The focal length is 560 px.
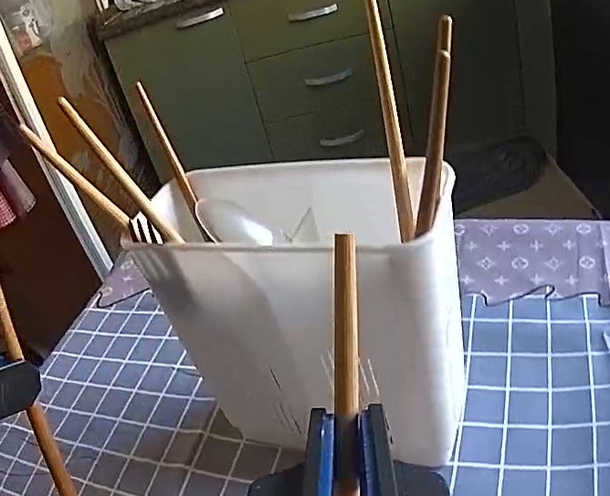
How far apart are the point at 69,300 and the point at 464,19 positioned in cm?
147.0

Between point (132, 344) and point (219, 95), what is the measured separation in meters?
1.443

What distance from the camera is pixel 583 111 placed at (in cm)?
137.7

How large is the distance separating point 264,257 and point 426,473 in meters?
0.134

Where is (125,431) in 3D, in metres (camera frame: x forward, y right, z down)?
(0.372, -0.129, 0.128)

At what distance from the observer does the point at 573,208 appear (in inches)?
62.81

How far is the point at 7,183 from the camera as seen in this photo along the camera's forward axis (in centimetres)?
126.8

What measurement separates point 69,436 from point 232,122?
5.086 feet

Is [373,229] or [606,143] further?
[606,143]

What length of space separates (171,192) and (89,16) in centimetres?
163.9

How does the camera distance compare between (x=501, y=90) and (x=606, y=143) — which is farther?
(x=501, y=90)

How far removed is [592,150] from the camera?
1.389 metres

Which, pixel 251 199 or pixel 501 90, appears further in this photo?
pixel 501 90

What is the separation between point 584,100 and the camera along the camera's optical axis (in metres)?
1.349

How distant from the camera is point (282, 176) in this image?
27.2 cm

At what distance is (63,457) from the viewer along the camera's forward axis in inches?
14.37

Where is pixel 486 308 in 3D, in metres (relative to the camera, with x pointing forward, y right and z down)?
(0.376, 0.126, 0.041)

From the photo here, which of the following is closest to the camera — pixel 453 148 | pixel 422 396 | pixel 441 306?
pixel 441 306

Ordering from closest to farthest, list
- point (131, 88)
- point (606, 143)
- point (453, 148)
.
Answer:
1. point (606, 143)
2. point (131, 88)
3. point (453, 148)

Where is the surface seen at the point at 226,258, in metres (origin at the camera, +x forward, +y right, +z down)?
(0.227, -0.032, 0.004)

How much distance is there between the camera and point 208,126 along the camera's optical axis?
182.6 centimetres

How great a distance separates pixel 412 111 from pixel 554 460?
1.690 metres

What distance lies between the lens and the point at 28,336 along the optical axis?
1.653 m
